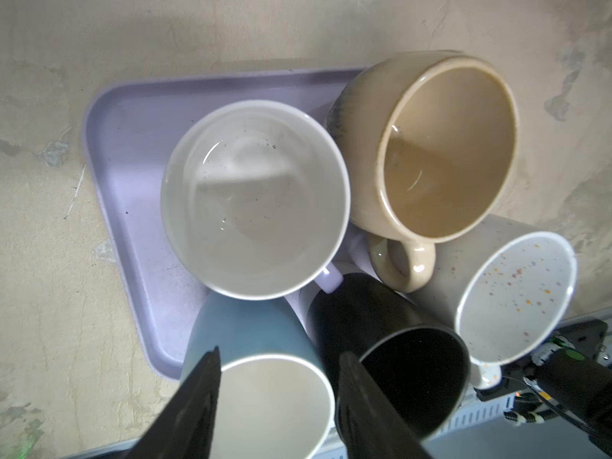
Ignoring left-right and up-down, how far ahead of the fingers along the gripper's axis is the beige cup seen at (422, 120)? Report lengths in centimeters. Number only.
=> 12.6
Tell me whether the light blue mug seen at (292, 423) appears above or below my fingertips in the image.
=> below
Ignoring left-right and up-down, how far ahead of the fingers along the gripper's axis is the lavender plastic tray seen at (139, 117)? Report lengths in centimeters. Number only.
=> 12.3
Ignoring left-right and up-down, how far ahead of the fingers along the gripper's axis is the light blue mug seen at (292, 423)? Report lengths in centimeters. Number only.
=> 2.5
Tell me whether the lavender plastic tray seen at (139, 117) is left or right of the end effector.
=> left
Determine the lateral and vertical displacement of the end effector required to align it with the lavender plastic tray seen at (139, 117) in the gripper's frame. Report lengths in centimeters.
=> left: 9.1 / up: 6.9
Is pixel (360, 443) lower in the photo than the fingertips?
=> yes
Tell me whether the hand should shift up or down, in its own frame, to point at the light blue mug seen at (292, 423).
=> down
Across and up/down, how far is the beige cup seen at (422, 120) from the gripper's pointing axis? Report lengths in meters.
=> right: 0.102 / up: 0.067
